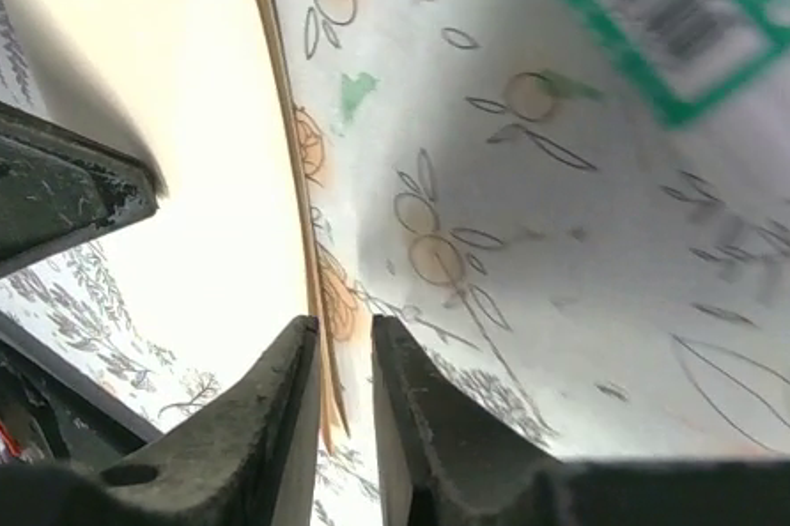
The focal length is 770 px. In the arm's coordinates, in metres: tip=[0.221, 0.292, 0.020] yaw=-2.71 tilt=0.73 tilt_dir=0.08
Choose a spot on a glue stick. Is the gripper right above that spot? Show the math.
Glue stick: pixel (766, 98)
Going straight down, the gripper lands at: (395, 291)
Offset right in the image ≈ 0.056 m
Offset up in the image ≈ 0.061 m
Image right, in the arm's axes = (cos(yaw), sin(yaw)) = (cos(-2.71), sin(-2.71)) = (-0.908, -0.418)
Image up, in the arm's axes = (-sin(yaw), cos(yaw)) = (0.418, -0.908)
Move = offset right × image right + offset up × image up = 0.056 × (-0.908, -0.418) + 0.061 × (0.418, -0.908) = (-0.025, -0.079) m
Goal = tip + move = (0.221, 0.292) + (-0.025, -0.079) = (0.196, 0.213) m
Distance to move = √((-0.025)² + (-0.079)²) = 0.083 m
Lined up (within 0.02 m)? 0.083 ≥ 0.02, so no
